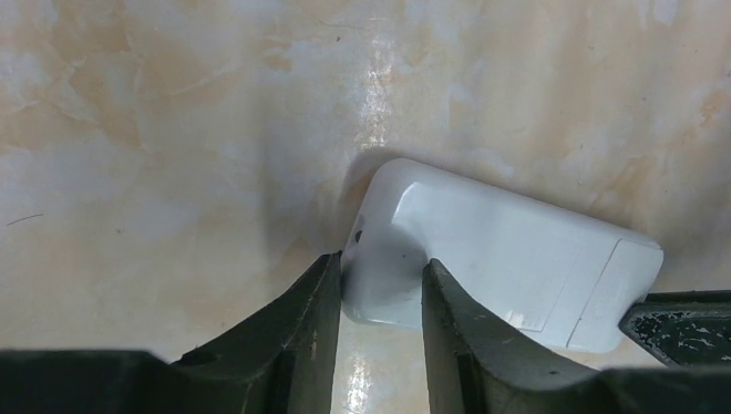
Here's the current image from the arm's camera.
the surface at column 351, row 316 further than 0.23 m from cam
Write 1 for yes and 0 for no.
0

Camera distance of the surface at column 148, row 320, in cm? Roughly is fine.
14 cm

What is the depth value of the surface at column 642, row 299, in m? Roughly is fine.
0.19 m

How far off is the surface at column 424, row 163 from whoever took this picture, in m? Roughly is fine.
0.16 m

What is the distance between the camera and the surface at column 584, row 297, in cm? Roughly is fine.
18 cm

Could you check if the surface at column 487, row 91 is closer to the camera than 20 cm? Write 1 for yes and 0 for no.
1

